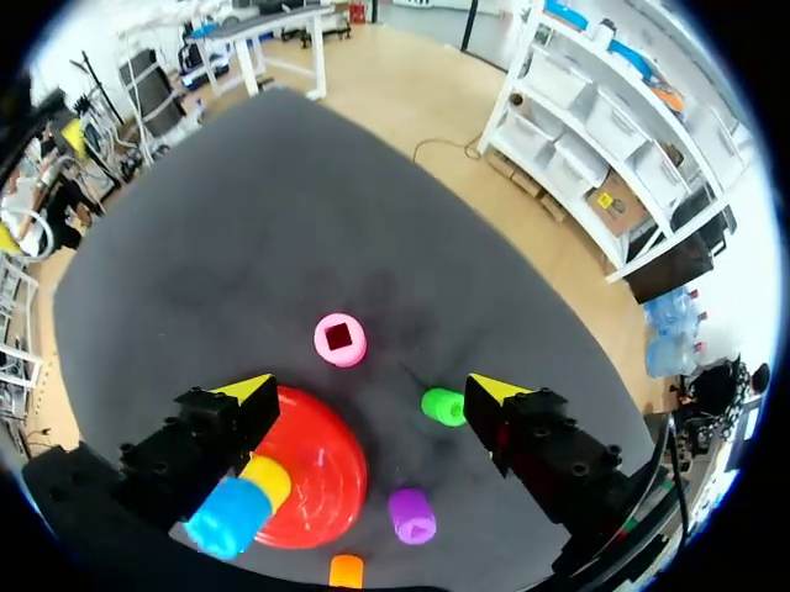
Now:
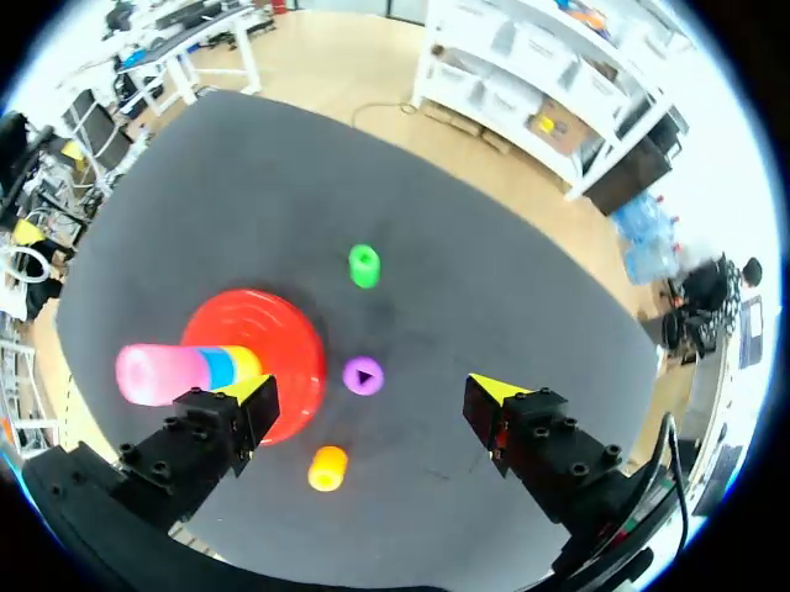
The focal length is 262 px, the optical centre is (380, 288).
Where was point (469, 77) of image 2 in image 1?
[541, 134]
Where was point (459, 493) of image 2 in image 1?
out of view
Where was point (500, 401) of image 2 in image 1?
on the gripper
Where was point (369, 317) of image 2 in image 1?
[430, 449]
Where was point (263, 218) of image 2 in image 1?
[318, 291]
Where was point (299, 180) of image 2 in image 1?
[374, 248]
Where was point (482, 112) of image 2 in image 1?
[545, 174]
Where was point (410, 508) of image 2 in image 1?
out of view
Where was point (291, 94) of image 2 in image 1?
[355, 108]
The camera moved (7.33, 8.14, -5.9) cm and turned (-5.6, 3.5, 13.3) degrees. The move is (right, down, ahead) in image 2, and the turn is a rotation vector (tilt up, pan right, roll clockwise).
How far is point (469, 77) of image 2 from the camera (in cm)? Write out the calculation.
Same point in image 1: (541, 134)
Lens distortion: too large to triangulate
Depth ≈ 92.7 cm
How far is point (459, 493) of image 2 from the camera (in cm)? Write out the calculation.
Same point in image 1: out of view, so can't triangulate
Depth ≈ 22.6 cm
